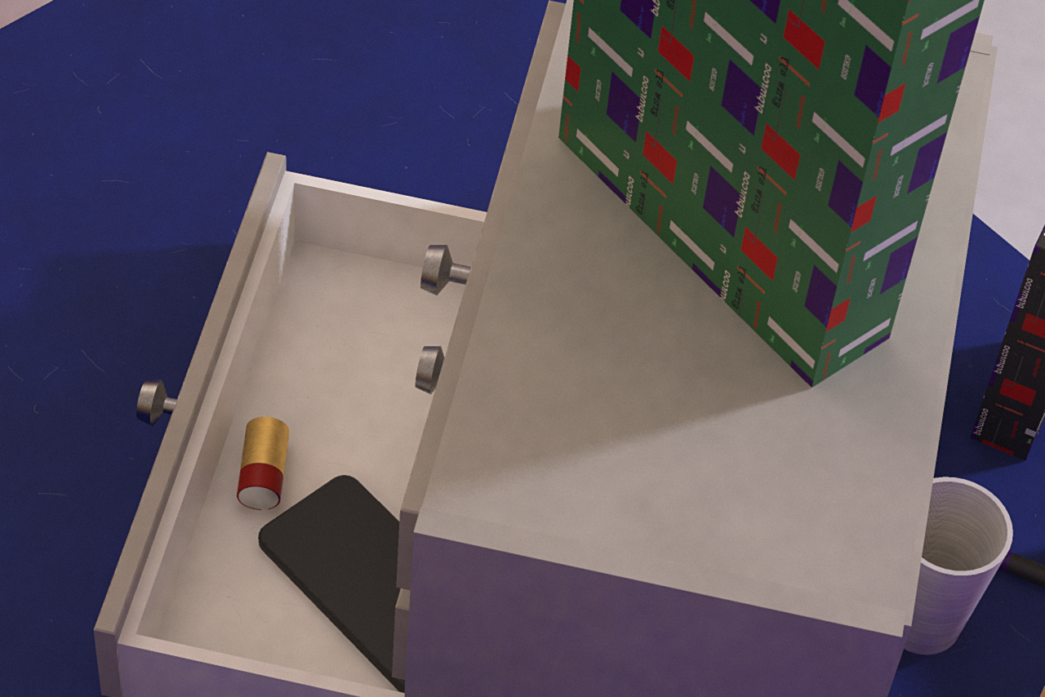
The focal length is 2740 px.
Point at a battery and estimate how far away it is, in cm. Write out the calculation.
Pixel: (263, 463)
Edges: (257, 508), (269, 417)
Span in the image = √((269 - 257)² + (508 - 417)²) = 92 px
Physical span ≈ 5.5 cm
Depth = focal length × physical span / span in the image = 2740 × 5.5 / 92 = 163.8 cm
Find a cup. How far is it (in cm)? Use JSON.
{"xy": [956, 544], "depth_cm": 159.5}
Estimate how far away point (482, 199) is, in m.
1.797
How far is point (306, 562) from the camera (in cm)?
159.0
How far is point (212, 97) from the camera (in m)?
1.836
